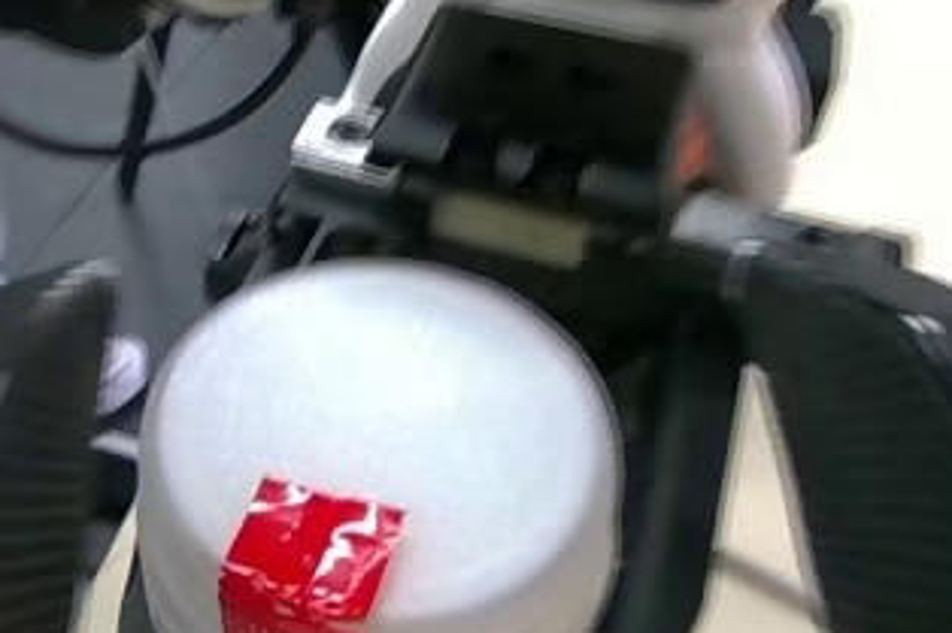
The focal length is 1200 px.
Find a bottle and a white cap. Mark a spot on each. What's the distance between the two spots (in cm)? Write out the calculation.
Bottle: pixel (380, 446), depth ≈ 9.2 cm
White cap: pixel (407, 386), depth ≈ 9.8 cm
Gap across the image ≈ 0.5 cm
Depth gap = 9.8 - 9.2 = 0.6 cm
Distance = √(gap across the image² + depth gap²) = √(0.5² + 0.6²) = 0.8 cm
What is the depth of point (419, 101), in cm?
15.6
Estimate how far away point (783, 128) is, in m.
0.171
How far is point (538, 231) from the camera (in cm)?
14.1
